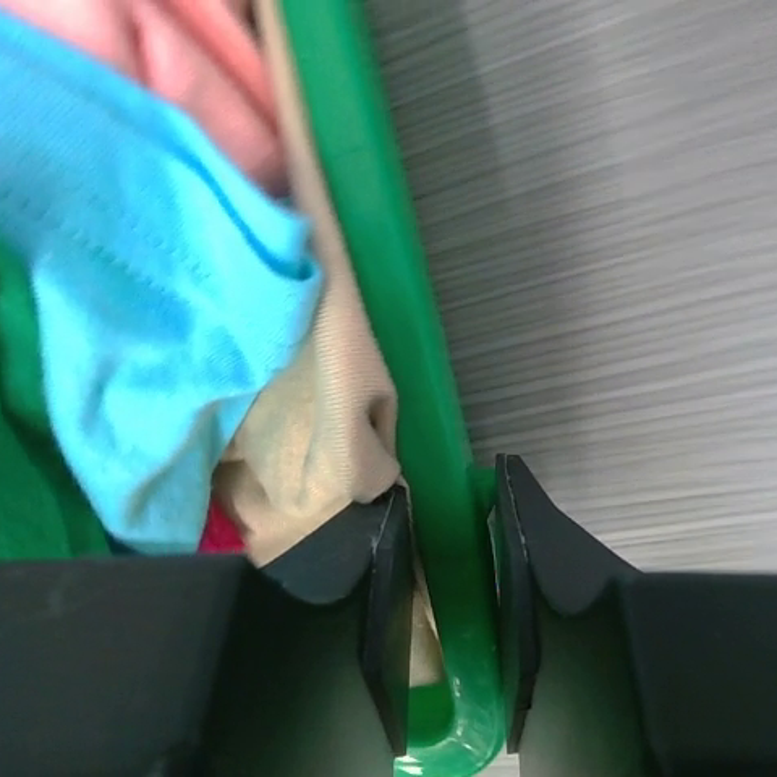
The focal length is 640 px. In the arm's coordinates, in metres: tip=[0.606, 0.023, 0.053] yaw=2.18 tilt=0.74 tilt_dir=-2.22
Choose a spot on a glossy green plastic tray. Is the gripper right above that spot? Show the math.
Glossy green plastic tray: pixel (377, 209)
Where the gripper would land: (486, 436)
Gap right in the picture: about 0.001 m
Gap up in the picture: about 0.053 m
Picture right, in the arm's axes = (cos(yaw), sin(yaw)) = (cos(2.18), sin(2.18)) = (-0.572, 0.820)
Picture up, in the arm's axes = (-sin(yaw), cos(yaw)) = (-0.820, -0.572)
Move = gap right * picture right + gap up * picture up = 0.001 * (-0.572, 0.820) + 0.053 * (-0.820, -0.572) = (-0.044, -0.029) m
New position = tip + move = (0.606, 0.023) + (-0.044, -0.029) = (0.562, -0.006) m
Length of the move = sqrt((-0.044)^2 + (-0.029)^2) = 0.053 m
Lined up (within 0.02 m)? 0.053 >= 0.02, so no
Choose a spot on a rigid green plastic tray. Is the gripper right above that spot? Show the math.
Rigid green plastic tray: pixel (386, 243)
Where the gripper would land: (486, 436)
Gap right in the picture: about 0.001 m
Gap up in the picture: about 0.048 m
Picture right, in the arm's axes = (cos(yaw), sin(yaw)) = (cos(2.18), sin(2.18)) = (-0.572, 0.820)
Picture up, in the arm's axes = (-sin(yaw), cos(yaw)) = (-0.820, -0.572)
Move = gap right * picture right + gap up * picture up = 0.001 * (-0.572, 0.820) + 0.048 * (-0.820, -0.572) = (-0.040, -0.027) m
New position = tip + move = (0.606, 0.023) + (-0.040, -0.027) = (0.566, -0.004) m
Length of the move = sqrt((-0.040)^2 + (-0.027)^2) = 0.048 m
Lined up (within 0.02 m)? 0.048 >= 0.02, so no
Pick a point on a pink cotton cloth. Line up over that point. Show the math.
Pink cotton cloth: pixel (193, 50)
Where the gripper would land: (486, 436)
Gap right in the picture: about -0.034 m
Gap up in the picture: about 0.080 m
Picture right, in the arm's axes = (cos(yaw), sin(yaw)) = (cos(2.18), sin(2.18)) = (-0.572, 0.820)
Picture up, in the arm's axes = (-sin(yaw), cos(yaw)) = (-0.820, -0.572)
Move = gap right * picture right + gap up * picture up = -0.034 * (-0.572, 0.820) + 0.080 * (-0.820, -0.572) = (-0.046, -0.074) m
New position = tip + move = (0.606, 0.023) + (-0.046, -0.074) = (0.560, -0.051) m
Length of the move = sqrt((-0.046)^2 + (-0.074)^2) = 0.087 m
Lined up before the move (within 0.02 m)? 0.087 >= 0.02, so no
